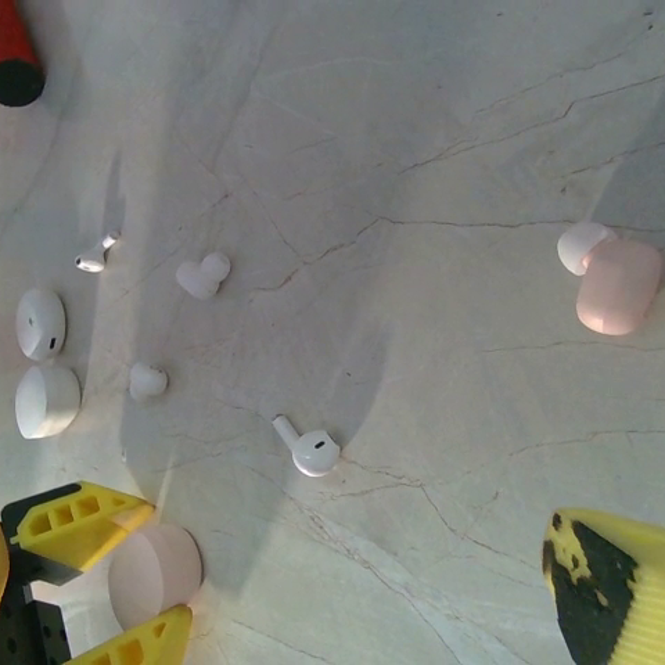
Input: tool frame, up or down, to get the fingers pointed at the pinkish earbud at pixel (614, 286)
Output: Go up.
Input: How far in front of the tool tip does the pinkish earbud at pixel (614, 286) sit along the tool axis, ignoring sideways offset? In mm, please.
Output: Still 44 mm.
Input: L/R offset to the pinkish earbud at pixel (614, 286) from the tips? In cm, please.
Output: Looks like 8 cm right.
